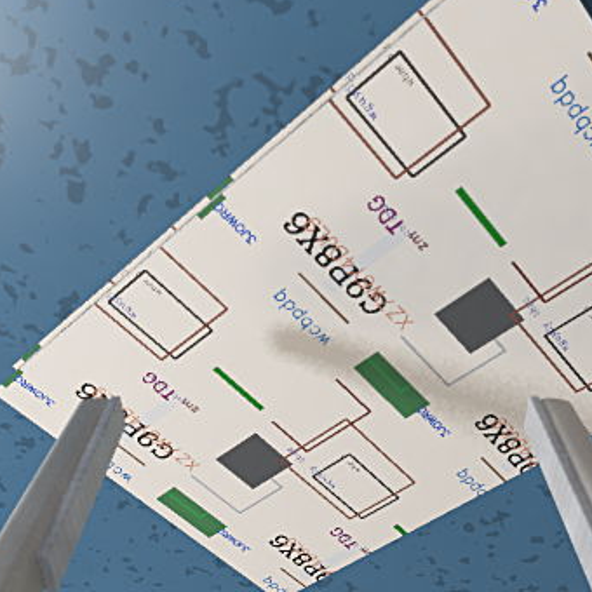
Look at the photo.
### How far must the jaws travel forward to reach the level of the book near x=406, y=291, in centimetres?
5 cm

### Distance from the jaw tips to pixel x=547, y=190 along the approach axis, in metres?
0.04 m

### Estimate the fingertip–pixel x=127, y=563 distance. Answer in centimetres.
17 cm

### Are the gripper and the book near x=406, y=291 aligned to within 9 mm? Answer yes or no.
No

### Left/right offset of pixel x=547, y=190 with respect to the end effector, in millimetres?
Right: 56 mm

